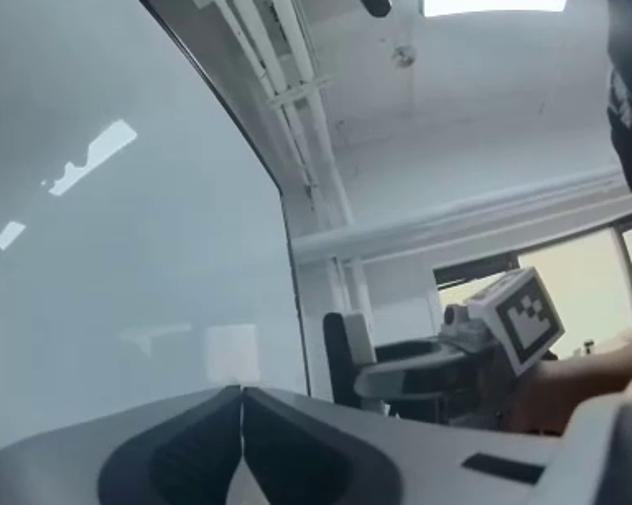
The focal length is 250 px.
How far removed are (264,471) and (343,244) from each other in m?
1.829

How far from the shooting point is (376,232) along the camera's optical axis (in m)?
1.850

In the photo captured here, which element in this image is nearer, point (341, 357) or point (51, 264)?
point (51, 264)

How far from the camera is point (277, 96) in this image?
139.5 centimetres

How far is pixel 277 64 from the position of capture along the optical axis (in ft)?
4.004

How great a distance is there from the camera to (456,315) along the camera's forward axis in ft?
0.794

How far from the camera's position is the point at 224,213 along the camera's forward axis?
0.918 ft

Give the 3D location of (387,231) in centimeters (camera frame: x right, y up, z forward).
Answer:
(51.9, 15.4, 184.7)

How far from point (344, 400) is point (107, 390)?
7.26 inches

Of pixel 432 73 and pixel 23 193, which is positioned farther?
pixel 432 73

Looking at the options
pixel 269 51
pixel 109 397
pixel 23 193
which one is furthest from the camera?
pixel 269 51

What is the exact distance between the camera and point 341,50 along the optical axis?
174.9 centimetres

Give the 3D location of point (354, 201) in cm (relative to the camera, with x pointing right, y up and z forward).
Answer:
(35.2, 45.4, 227.1)

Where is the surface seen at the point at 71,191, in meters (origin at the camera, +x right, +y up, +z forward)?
(-0.124, 0.035, 0.088)

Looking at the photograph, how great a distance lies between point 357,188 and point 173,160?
7.360 feet

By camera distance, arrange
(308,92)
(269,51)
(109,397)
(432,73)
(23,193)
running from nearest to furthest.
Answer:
(23,193) < (109,397) < (269,51) < (308,92) < (432,73)

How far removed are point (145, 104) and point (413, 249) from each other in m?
2.360

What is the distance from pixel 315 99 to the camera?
60.93 inches

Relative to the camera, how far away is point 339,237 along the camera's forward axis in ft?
6.159

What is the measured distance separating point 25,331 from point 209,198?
217mm

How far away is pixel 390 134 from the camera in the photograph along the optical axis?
98.96 inches

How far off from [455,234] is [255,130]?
1969 millimetres

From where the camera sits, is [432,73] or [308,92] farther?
[432,73]
